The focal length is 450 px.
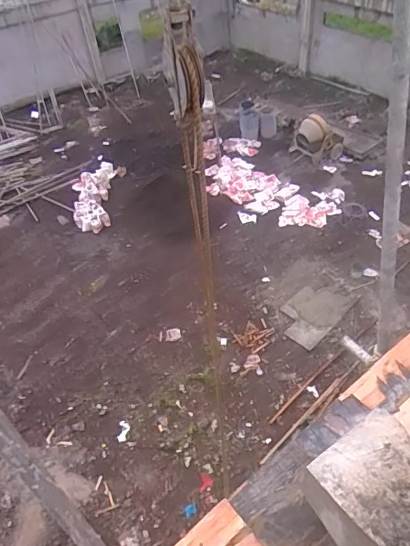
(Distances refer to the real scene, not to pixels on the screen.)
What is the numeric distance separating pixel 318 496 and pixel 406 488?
207 millimetres

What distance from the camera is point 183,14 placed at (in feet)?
2.53

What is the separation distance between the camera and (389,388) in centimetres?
151.6

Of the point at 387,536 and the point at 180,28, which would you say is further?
the point at 387,536

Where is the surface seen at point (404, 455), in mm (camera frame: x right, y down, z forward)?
(477, 436, 1025)

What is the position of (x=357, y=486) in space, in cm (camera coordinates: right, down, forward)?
(35.2, 49.2, 99.1)

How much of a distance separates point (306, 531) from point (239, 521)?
0.19m

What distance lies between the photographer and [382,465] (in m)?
1.02

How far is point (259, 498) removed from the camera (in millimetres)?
1310

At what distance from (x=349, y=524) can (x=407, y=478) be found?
17.2 cm

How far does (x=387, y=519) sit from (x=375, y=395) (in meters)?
0.62

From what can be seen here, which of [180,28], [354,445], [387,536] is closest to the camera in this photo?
[180,28]

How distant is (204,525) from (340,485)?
1.576 ft

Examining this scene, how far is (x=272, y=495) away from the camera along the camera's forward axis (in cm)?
131.2

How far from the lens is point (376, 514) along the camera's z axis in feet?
3.10

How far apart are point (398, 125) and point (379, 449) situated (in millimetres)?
849

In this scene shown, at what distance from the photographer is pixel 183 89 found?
0.88 meters

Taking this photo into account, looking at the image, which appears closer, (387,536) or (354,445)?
(387,536)

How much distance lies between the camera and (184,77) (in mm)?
861

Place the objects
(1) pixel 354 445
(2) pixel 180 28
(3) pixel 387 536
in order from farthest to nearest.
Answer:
(1) pixel 354 445 > (3) pixel 387 536 > (2) pixel 180 28

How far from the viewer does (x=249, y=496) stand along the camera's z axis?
1320mm

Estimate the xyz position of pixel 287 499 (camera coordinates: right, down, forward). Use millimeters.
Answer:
(247, 679, 1301)
